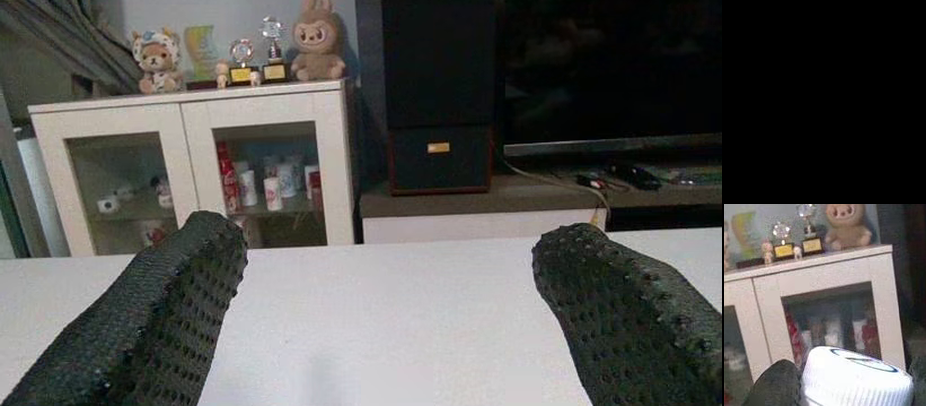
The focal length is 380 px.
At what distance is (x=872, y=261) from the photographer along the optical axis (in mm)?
958

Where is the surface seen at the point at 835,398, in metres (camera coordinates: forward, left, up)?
(0.092, -0.003, -0.023)

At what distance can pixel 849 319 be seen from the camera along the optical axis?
103.7 cm

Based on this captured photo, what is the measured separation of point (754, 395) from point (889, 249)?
0.906 m

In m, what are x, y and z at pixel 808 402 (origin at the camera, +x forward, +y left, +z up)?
(0.095, 0.004, -0.025)

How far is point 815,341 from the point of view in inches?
41.06

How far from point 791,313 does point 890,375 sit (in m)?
0.926

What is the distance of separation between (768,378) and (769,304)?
89.6 cm

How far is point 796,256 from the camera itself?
116.8 cm

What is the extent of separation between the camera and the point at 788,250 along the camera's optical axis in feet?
3.856

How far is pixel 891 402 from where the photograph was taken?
9.1 centimetres

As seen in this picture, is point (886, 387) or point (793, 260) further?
point (793, 260)

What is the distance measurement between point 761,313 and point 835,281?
0.674 ft

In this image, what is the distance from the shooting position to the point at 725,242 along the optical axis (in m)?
1.164

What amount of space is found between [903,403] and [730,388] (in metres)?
1.043

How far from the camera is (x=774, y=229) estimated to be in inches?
46.97

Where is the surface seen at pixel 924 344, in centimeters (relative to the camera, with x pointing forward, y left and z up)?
(101.1, -26.8, -10.7)

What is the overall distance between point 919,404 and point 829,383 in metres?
0.023

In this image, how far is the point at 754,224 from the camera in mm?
1186
